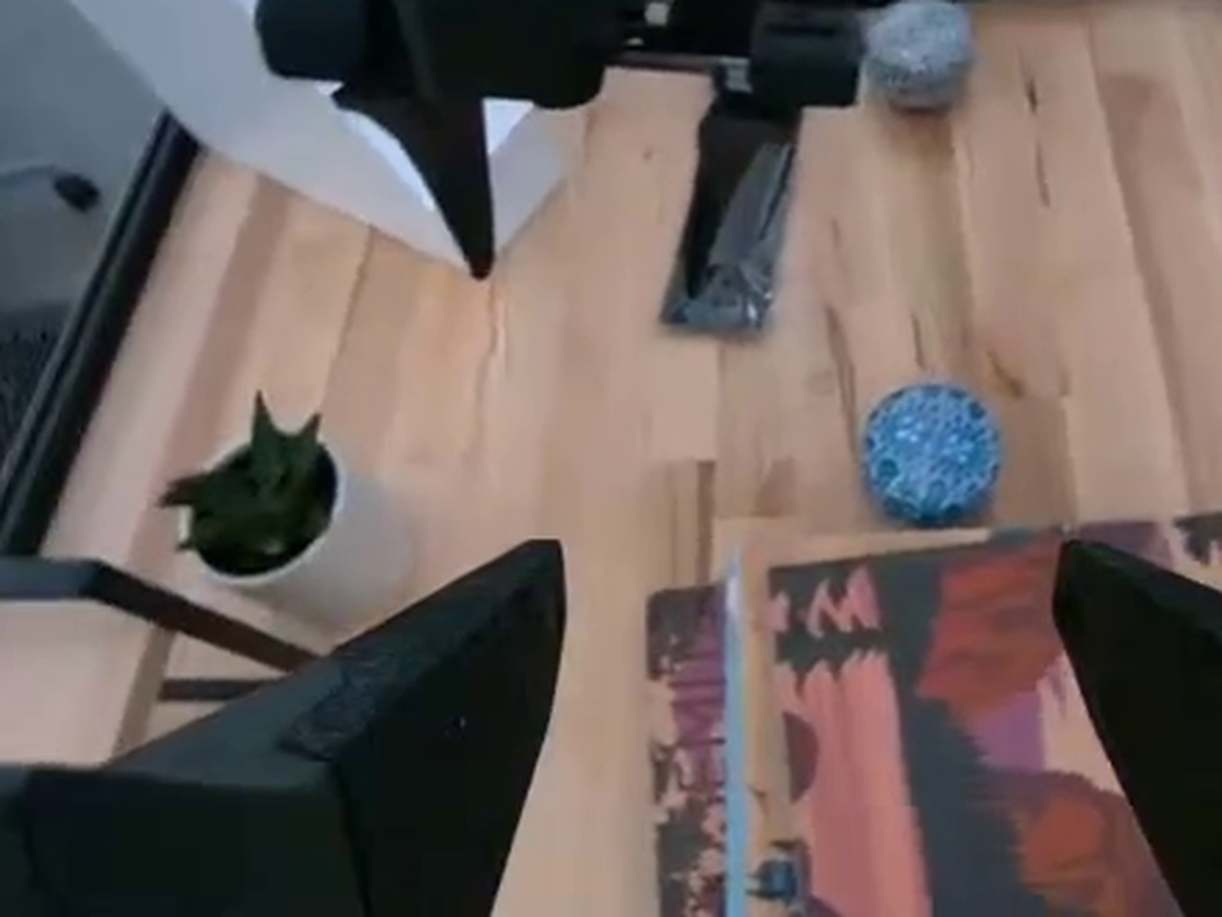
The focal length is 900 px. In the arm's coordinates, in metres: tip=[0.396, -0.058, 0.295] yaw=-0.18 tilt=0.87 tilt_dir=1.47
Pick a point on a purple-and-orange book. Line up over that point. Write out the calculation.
Purple-and-orange book: at (959, 807)
Going straight down, the gripper lands at: (839, 821)
Gap right in the image: about 0.044 m
Gap up in the image: about 0.004 m
Image right, in the arm's axes = (cos(yaw), sin(yaw)) = (cos(-0.18), sin(-0.18)) = (0.984, -0.179)
Image up, in the arm's axes = (-sin(yaw), cos(yaw)) = (0.179, 0.984)
Move = gap right * image right + gap up * image up = 0.044 * (0.984, -0.179) + 0.004 * (0.179, 0.984) = (0.044, -0.004) m
Goal = tip + move = (0.396, -0.058) + (0.044, -0.004) = (0.440, -0.062) m
Length of the move = sqrt(0.044^2 + (-0.004)^2) = 0.044 m
Lined up already (within 0.02 m)? 0.044 >= 0.02, so no
